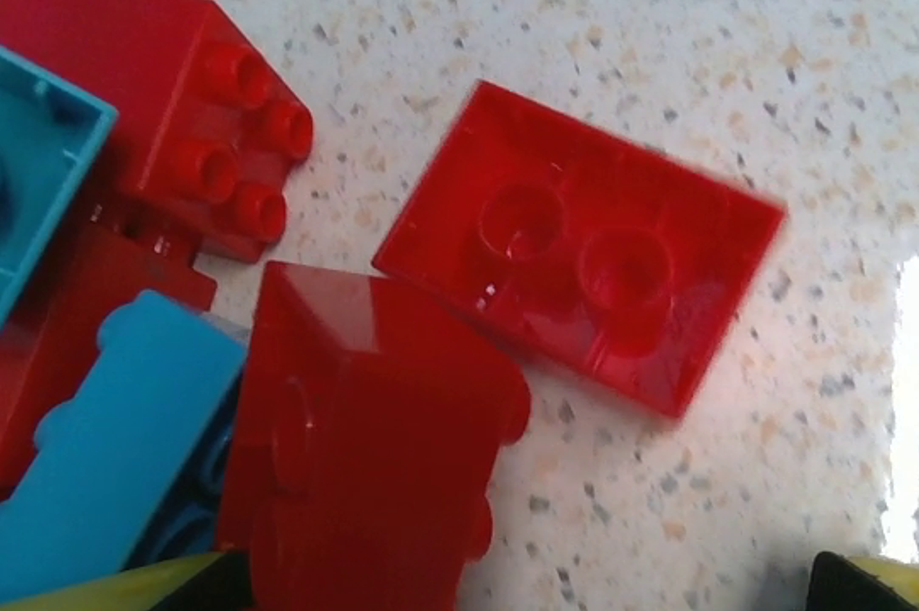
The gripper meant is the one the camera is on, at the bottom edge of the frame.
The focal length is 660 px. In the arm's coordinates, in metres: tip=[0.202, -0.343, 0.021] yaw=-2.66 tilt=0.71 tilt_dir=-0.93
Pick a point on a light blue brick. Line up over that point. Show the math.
Light blue brick: pixel (90, 443)
Going straight down, the gripper lands at: (541, 582)
Error right in the picture ≈ -0.054 m
Error up in the picture ≈ 0.019 m
Picture right, in the arm's axes = (cos(yaw), sin(yaw)) = (cos(-2.66), sin(-2.66)) = (-0.886, -0.463)
Picture up, in the arm's axes = (-sin(yaw), cos(yaw)) = (0.463, -0.886)
Move = error right · picture right + error up · picture up = -0.054 · (-0.886, -0.463) + 0.019 · (0.463, -0.886) = (0.057, 0.008) m
Goal = tip + move = (0.202, -0.343) + (0.057, 0.008) = (0.259, -0.335) m
Length of the move = √(0.057² + 0.008²) = 0.058 m
Lined up before the move (within 0.02 m)? 0.058 ≥ 0.02, so no
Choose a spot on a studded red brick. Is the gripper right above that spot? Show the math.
Studded red brick: pixel (184, 95)
Going straight down, the gripper lands at: (541, 582)
Error right in the picture ≈ -0.048 m
Error up in the picture ≈ 0.069 m
Picture right, in the arm's axes = (cos(yaw), sin(yaw)) = (cos(-2.66), sin(-2.66)) = (-0.886, -0.463)
Picture up, in the arm's axes = (-sin(yaw), cos(yaw)) = (0.463, -0.886)
Move = error right · picture right + error up · picture up = -0.048 · (-0.886, -0.463) + 0.069 · (0.463, -0.886) = (0.074, -0.039) m
Goal = tip + move = (0.202, -0.343) + (0.074, -0.039) = (0.276, -0.382) m
Length of the move = √(0.074² + (-0.039)²) = 0.084 m
Lined up (within 0.02 m)? 0.084 ≥ 0.02, so no
